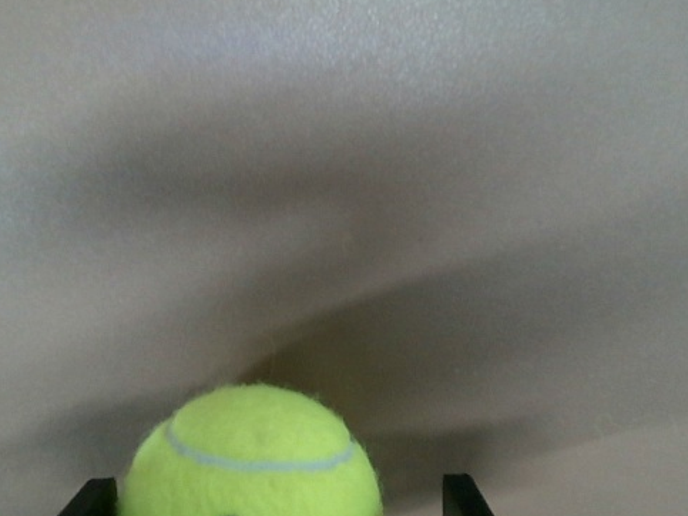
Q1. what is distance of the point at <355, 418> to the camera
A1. approximately 6.5 inches

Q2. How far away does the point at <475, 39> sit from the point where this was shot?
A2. approximately 5.4 inches

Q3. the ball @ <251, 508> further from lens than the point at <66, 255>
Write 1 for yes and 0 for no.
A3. 0

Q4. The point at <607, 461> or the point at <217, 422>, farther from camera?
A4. the point at <607, 461>

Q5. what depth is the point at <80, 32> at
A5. approximately 5.3 inches

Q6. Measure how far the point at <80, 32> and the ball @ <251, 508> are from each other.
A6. approximately 4.7 inches

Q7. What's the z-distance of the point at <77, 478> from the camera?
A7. approximately 6.8 inches

